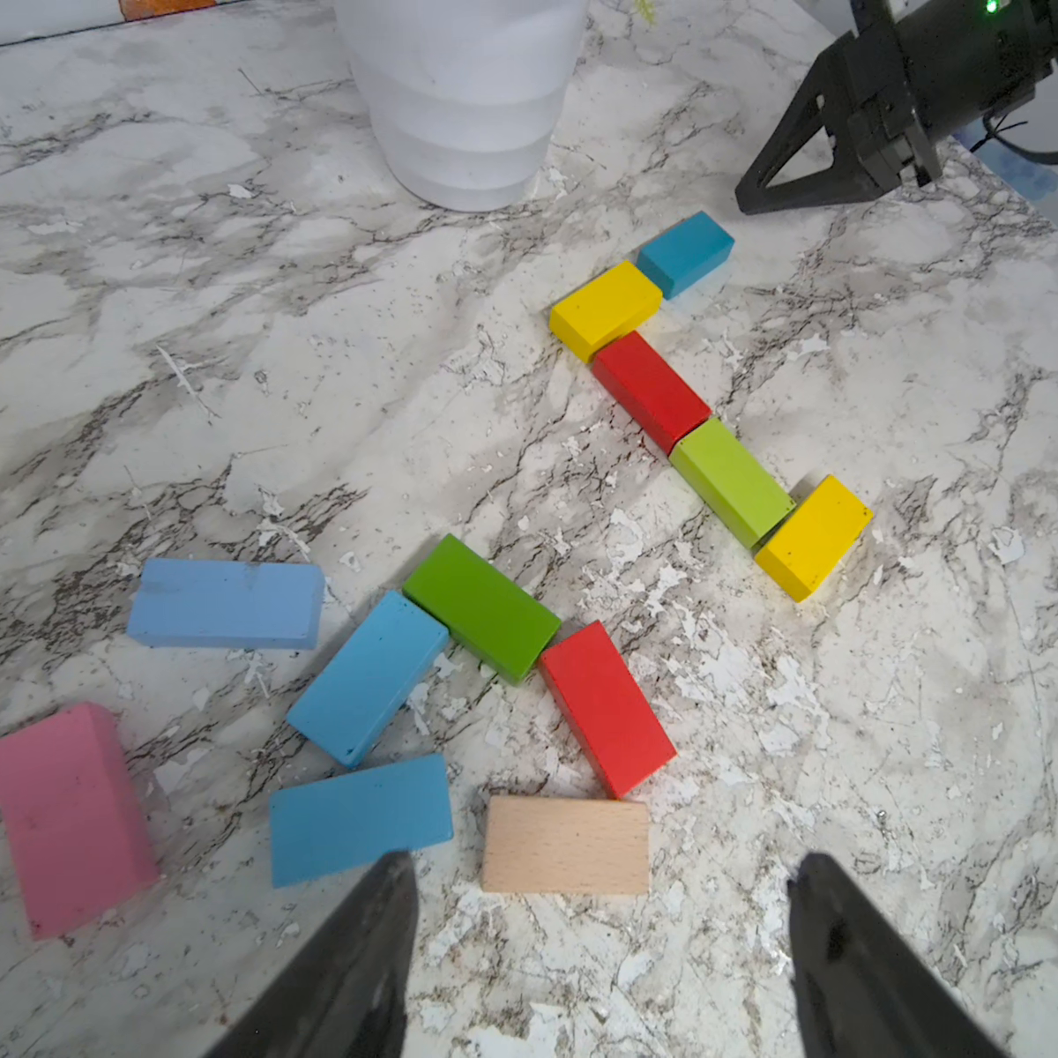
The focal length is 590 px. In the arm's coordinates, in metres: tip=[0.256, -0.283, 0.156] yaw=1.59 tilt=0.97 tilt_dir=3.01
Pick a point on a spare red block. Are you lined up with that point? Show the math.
Spare red block: at (606, 708)
Spot straight below the gripper: (522, 873)
Offset right in the picture ≈ 0.030 m
Offset up in the picture ≈ 0.053 m
Picture right, in the arm's axes = (cos(yaw), sin(yaw)) = (cos(1.59), sin(1.59)) = (-0.019, 1.000)
Picture up, in the arm's axes = (-sin(yaw), cos(yaw)) = (-1.000, -0.019)
Move = offset right * picture right + offset up * picture up = 0.030 * (-0.019, 1.000) + 0.053 * (-1.000, -0.019) = (-0.054, 0.029) m
Target = tip + move = (0.256, -0.283) + (-0.054, 0.029) = (0.202, -0.254) m
Length of the move = sqrt((-0.054)^2 + 0.029^2) = 0.061 m
Lined up (within 0.02 m)? 0.061 >= 0.02, so no
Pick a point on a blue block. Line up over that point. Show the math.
Blue block: at (358, 816)
Spot straight below the gripper: (522, 873)
Offset right in the picture ≈ -0.057 m
Offset up in the picture ≈ 0.016 m
Picture right, in the arm's axes = (cos(yaw), sin(yaw)) = (cos(1.59), sin(1.59)) = (-0.019, 1.000)
Picture up, in the arm's axes = (-sin(yaw), cos(yaw)) = (-1.000, -0.019)
Move = offset right * picture right + offset up * picture up = -0.057 * (-0.019, 1.000) + 0.016 * (-1.000, -0.019) = (-0.015, -0.057) m
Target = tip + move = (0.256, -0.283) + (-0.015, -0.057) = (0.241, -0.340) m
Length of the move = sqrt((-0.015)^2 + (-0.057)^2) = 0.059 m
Already lined up (within 0.02 m)? 0.059 >= 0.02, so no
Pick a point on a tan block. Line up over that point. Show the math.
Tan block: at (567, 843)
Spot straight below the gripper: (522, 873)
Offset right in the picture ≈ 0.015 m
Offset up in the picture ≈ 0.009 m
Picture right, in the arm's axes = (cos(yaw), sin(yaw)) = (cos(1.59), sin(1.59)) = (-0.019, 1.000)
Picture up, in the arm's axes = (-sin(yaw), cos(yaw)) = (-1.000, -0.019)
Move = offset right * picture right + offset up * picture up = 0.015 * (-0.019, 1.000) + 0.009 * (-1.000, -0.019) = (-0.009, 0.015) m
Target = tip + move = (0.256, -0.283) + (-0.009, 0.015) = (0.247, -0.268) m
Length of the move = sqrt((-0.009)^2 + 0.015^2) = 0.017 m
Already lined up (within 0.02 m)? 0.017 < 0.02, so yes
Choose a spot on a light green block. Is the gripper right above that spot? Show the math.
Light green block: at (729, 476)
Spot straight below the gripper: (522, 873)
Offset right in the picture ≈ 0.092 m
Offset up in the picture ≈ 0.162 m
Picture right, in the arm's axes = (cos(yaw), sin(yaw)) = (cos(1.59), sin(1.59)) = (-0.019, 1.000)
Picture up, in the arm's axes = (-sin(yaw), cos(yaw)) = (-1.000, -0.019)
Move = offset right * picture right + offset up * picture up = 0.092 * (-0.019, 1.000) + 0.162 * (-1.000, -0.019) = (-0.164, 0.089) m
Target = tip + move = (0.256, -0.283) + (-0.164, 0.089) = (0.092, -0.194) m
Length of the move = sqrt((-0.164)^2 + 0.089^2) = 0.187 m
Lined up (within 0.02 m)? 0.187 >= 0.02, so no
